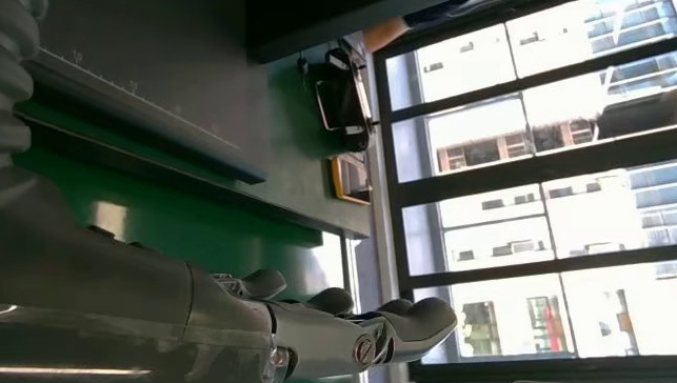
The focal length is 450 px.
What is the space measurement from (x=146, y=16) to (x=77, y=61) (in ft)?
0.305

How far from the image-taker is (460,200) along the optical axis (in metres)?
3.206

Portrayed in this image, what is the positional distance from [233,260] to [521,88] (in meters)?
2.982

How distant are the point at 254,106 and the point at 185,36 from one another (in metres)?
0.117

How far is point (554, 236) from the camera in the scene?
285.3 cm

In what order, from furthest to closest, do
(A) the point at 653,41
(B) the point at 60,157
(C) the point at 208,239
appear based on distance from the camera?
(A) the point at 653,41 → (C) the point at 208,239 → (B) the point at 60,157

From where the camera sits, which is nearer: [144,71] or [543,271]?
[144,71]

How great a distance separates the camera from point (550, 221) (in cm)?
287.4

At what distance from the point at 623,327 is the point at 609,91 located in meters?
1.416

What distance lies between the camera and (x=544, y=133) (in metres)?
2.965

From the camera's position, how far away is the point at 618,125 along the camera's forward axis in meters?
2.738

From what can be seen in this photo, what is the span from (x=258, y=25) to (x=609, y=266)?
279.5cm

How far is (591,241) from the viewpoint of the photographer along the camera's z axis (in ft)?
8.971

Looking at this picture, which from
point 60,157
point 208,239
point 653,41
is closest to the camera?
point 60,157

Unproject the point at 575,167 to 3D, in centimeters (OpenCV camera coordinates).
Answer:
(147.7, -14.9, 282.5)

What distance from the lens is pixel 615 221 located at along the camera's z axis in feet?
8.793

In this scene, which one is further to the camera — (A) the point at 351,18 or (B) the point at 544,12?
(B) the point at 544,12

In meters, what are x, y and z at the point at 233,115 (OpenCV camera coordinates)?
(-0.112, -0.081, 0.480)

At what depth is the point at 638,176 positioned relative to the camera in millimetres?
2645

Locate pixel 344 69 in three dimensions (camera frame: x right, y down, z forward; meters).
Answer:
(0.010, -0.203, 0.752)

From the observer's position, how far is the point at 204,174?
465 millimetres

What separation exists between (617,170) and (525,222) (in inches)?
23.98

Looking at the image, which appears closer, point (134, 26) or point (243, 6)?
point (134, 26)
